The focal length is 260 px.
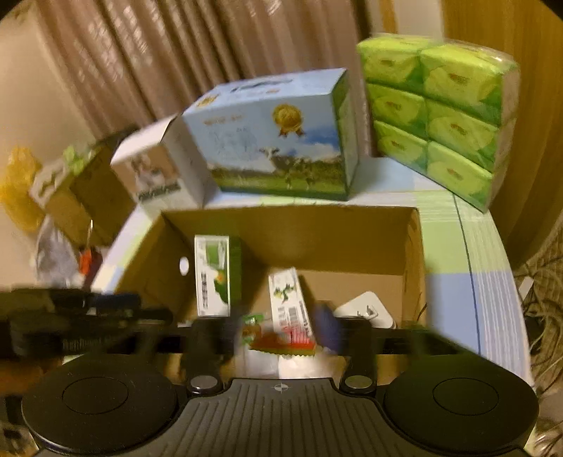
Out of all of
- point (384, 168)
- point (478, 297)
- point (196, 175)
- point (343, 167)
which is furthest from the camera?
point (196, 175)

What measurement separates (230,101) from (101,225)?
98.5cm

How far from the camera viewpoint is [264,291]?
36.9cm

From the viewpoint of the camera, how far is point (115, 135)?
131.7 centimetres

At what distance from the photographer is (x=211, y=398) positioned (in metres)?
0.052

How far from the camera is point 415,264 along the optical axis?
0.688ft

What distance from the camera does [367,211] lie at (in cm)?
25.2

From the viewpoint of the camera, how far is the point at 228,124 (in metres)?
0.395

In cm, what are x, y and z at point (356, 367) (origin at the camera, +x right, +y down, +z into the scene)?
(2.1, 3.4, 6.4)

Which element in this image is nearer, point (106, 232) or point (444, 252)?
point (444, 252)

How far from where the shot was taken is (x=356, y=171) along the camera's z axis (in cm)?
48.2

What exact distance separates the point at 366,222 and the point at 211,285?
0.675 ft

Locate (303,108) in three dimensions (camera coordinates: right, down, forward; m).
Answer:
(0.032, -0.186, 0.328)

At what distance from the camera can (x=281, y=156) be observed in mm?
412

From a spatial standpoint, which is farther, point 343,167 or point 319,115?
point 343,167

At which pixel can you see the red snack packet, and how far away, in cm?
(281, 346), 12.9 cm

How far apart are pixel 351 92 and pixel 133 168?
0.416m

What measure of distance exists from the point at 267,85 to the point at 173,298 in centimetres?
36.5
